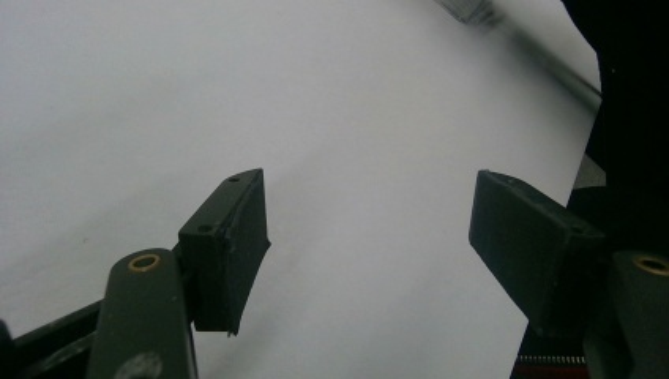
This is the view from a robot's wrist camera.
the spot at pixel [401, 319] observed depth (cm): 17.0
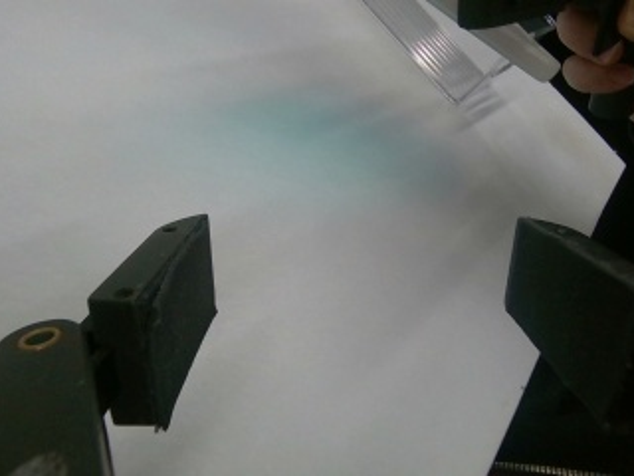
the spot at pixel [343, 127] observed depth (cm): 27.4
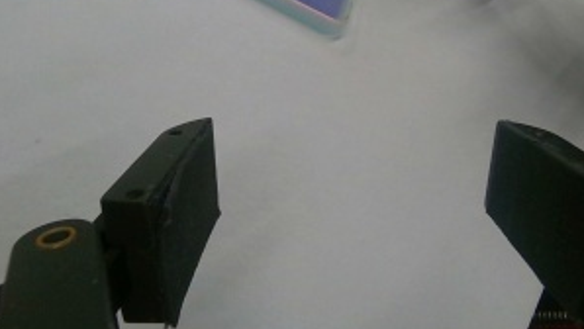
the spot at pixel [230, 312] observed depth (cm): 15.0
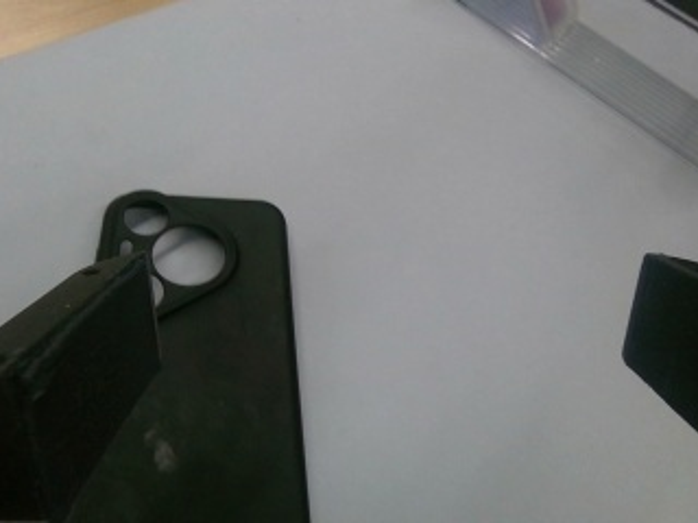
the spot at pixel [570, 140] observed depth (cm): 32.4
